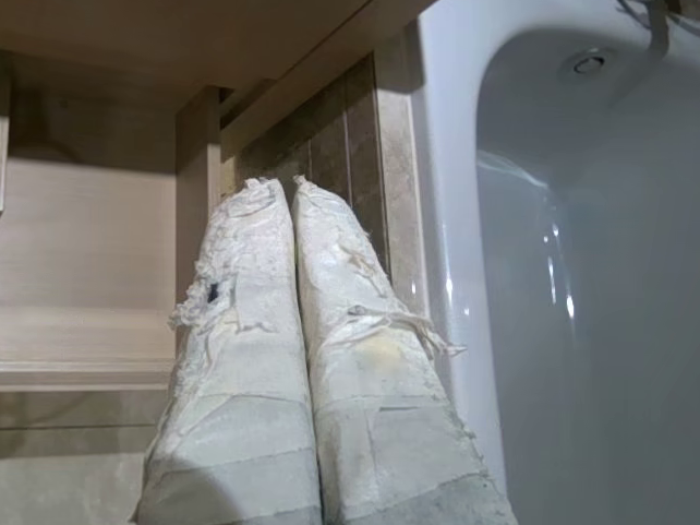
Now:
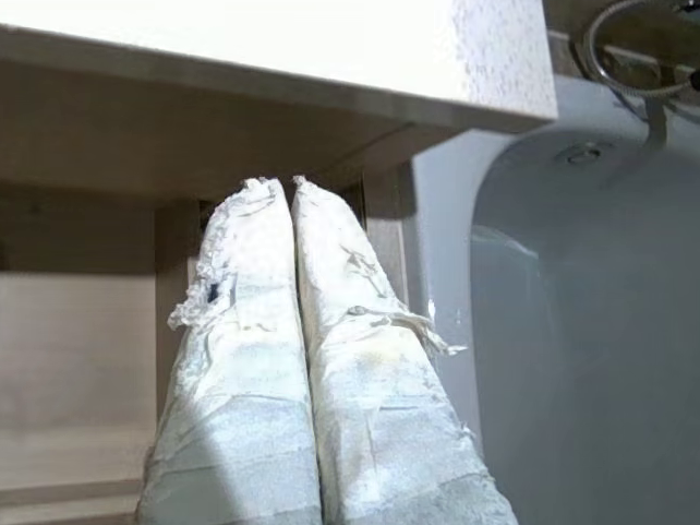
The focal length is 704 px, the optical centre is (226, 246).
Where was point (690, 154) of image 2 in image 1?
[694, 64]
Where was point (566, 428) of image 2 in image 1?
[576, 355]
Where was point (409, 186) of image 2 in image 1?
[416, 51]
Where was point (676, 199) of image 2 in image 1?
[680, 116]
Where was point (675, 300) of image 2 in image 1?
[681, 219]
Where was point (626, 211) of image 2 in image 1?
[631, 132]
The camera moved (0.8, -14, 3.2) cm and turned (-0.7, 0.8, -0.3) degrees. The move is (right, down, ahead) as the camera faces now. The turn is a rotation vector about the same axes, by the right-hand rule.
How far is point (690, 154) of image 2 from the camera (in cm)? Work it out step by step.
Match in image 1: (694, 64)
Lens distortion: too large to triangulate
Depth ≈ 99.2 cm
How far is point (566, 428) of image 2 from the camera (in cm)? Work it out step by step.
Match in image 1: (576, 355)
Lens distortion: small
With the camera's turn undone = (576, 355) rotated by (0.7, -0.8, 0.3) degrees = (563, 347)
Disparity in y = 347 - 428 = -81 px
Pixels from centre = 347 - 246 = 101 px
Depth = (focal length · move down - pixels from centre · move ahead) / disparity = (704 · (-14) - 101 · 3.2) / (-81) = (-9856 - 323.2) / (-81) = -10179.2 / (-81) = 125.7 cm
